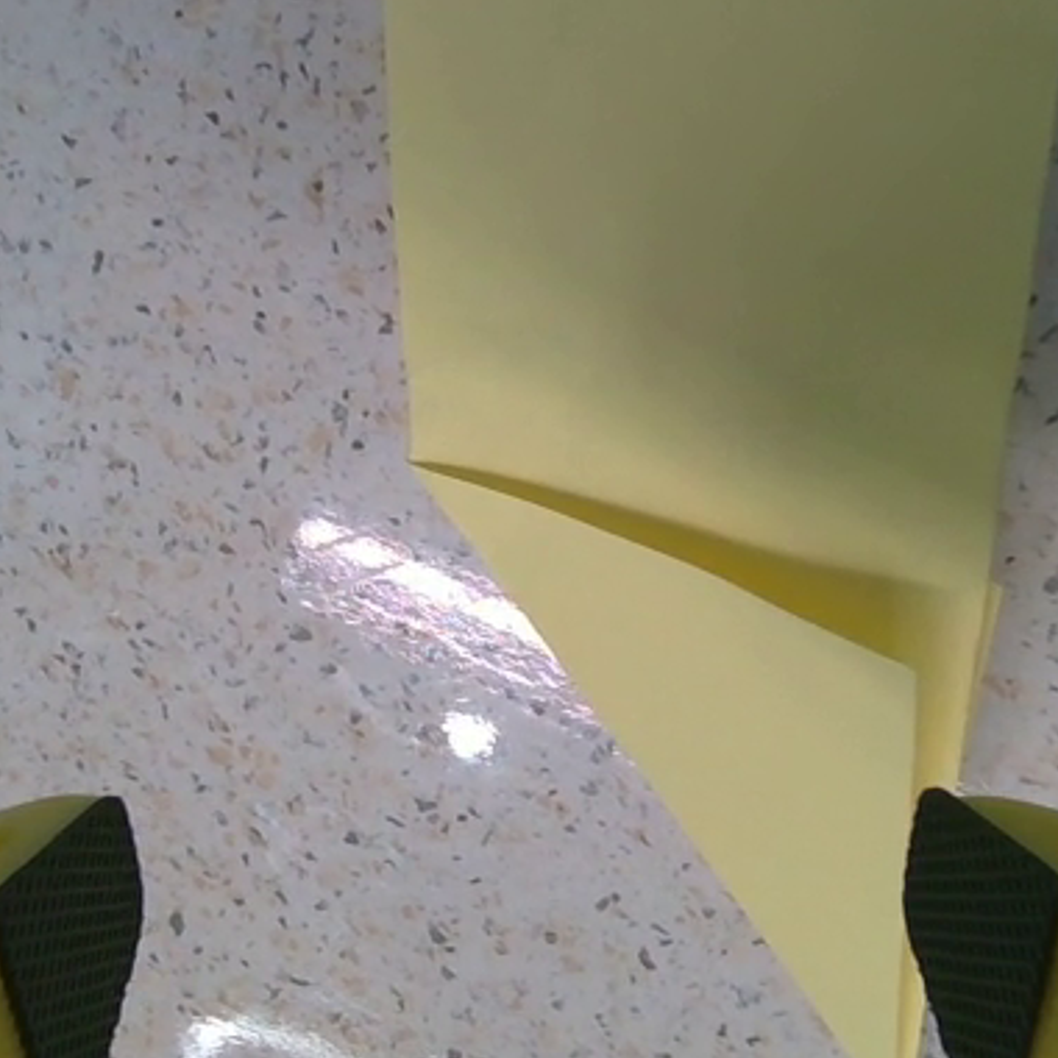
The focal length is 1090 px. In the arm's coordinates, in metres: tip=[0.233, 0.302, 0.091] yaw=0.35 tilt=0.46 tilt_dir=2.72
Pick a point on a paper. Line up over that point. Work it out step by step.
Paper: pixel (725, 185)
Where the gripper would land: (698, 596)
Error right in the picture ≈ 0.003 m
Error up in the picture ≈ 0.062 m
Picture right, in the arm's axes = (cos(yaw), sin(yaw)) = (cos(0.35), sin(0.35)) = (0.939, 0.343)
Picture up, in the arm's axes = (-sin(yaw), cos(yaw)) = (-0.343, 0.939)
Move = error right * picture right + error up * picture up = 0.003 * (0.939, 0.343) + 0.062 * (-0.343, 0.939) = (-0.018, 0.059) m
Target = tip + move = (0.233, 0.302) + (-0.018, 0.059) = (0.215, 0.361) m
Distance to move = sqrt((-0.018)^2 + 0.059^2) = 0.062 m
Lined up to begin with (within 0.02 m)? 0.062 >= 0.02, so no
